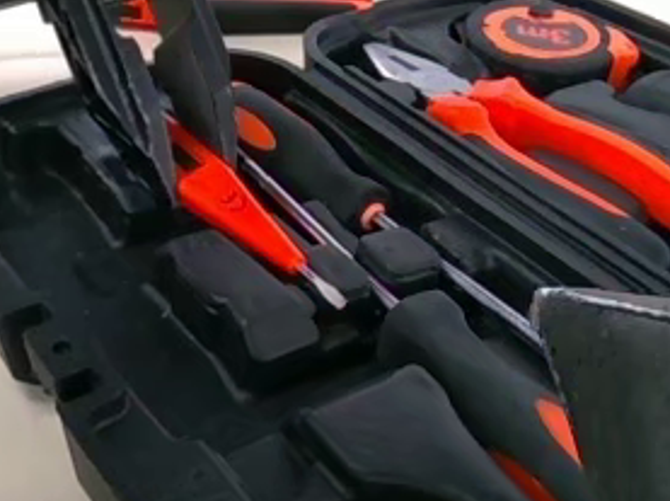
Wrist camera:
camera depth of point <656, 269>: 27 cm.
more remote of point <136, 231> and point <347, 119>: Point <347, 119>.
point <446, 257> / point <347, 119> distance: 7 cm.
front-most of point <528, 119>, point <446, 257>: Point <446, 257>.
